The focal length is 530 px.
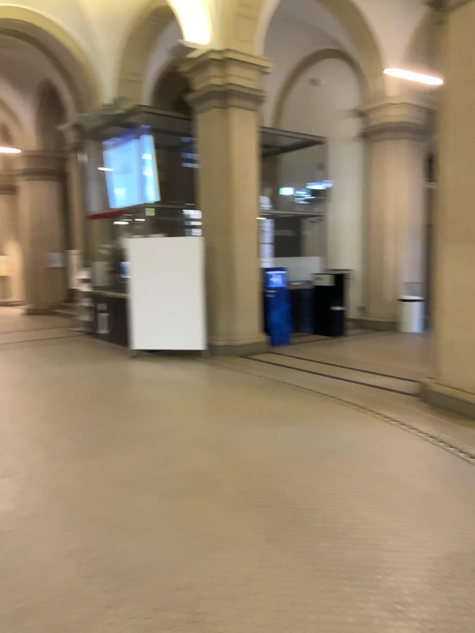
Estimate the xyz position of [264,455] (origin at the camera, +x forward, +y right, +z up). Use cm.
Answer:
(420, 22, -115)

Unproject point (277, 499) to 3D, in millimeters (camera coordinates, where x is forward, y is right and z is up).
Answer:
(3449, 264, -1237)

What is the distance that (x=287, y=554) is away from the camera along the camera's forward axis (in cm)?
282

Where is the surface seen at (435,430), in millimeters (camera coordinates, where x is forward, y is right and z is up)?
(4660, 1749, -1062)

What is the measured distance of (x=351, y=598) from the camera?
2.45 meters

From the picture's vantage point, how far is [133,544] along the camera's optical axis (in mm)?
2941

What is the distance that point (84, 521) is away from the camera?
3207mm

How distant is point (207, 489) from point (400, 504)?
4.14 feet

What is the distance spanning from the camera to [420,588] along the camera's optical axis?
2.51m

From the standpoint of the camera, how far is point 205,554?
9.29 feet

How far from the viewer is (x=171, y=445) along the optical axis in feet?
14.5

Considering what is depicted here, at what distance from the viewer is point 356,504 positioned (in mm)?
3354

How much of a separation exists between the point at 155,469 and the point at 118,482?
305mm

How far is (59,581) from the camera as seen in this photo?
2.62m
